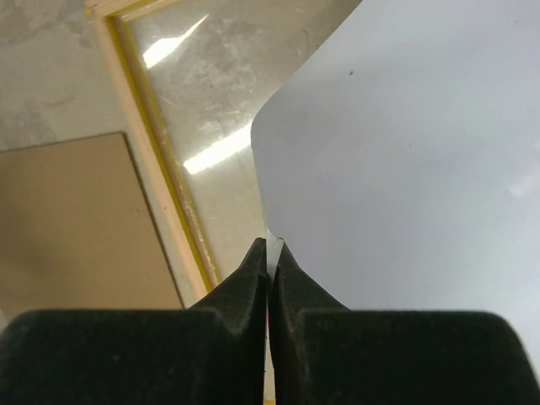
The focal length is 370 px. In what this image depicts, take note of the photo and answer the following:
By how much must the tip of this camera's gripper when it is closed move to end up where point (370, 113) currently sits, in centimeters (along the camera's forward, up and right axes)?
(6.7, 7.0, 6.0)

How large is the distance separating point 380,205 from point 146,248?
0.797 ft

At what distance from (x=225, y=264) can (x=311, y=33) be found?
20.7 cm

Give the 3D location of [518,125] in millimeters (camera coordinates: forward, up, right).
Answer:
(199, 43, 137)

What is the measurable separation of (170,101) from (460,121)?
209 mm

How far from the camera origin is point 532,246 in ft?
0.684

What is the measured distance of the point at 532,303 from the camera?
21.2 centimetres

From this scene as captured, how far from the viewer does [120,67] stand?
0.277 metres

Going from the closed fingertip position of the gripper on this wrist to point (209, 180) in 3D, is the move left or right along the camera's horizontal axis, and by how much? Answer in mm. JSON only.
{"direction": "left", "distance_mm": 51}

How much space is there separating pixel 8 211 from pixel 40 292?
0.113 m

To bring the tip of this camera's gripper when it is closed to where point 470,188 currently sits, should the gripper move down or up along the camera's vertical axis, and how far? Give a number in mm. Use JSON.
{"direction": "up", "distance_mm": 26}

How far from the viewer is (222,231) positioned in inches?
12.87

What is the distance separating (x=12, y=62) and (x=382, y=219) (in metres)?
0.347

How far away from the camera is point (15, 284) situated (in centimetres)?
46.9

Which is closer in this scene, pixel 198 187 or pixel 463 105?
pixel 463 105

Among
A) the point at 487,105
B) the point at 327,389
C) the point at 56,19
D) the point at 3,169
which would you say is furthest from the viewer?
the point at 3,169

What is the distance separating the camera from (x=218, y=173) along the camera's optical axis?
1.001 feet

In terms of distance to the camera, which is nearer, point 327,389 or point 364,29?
point 327,389

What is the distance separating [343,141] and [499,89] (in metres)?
0.088

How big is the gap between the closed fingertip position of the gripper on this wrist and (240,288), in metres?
0.058

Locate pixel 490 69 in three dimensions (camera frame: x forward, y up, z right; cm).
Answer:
(19.7, 7.2, 12.0)

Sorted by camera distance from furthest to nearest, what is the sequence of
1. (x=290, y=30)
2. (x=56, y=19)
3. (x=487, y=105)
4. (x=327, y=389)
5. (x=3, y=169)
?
(x=3, y=169)
(x=56, y=19)
(x=290, y=30)
(x=487, y=105)
(x=327, y=389)

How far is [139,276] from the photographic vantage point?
0.387 meters

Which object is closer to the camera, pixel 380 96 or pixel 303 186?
pixel 380 96

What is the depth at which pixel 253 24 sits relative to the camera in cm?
25.1

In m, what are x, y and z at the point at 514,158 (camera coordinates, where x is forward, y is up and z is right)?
(0.203, 0.025, 0.137)

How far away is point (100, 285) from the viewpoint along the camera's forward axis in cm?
41.3
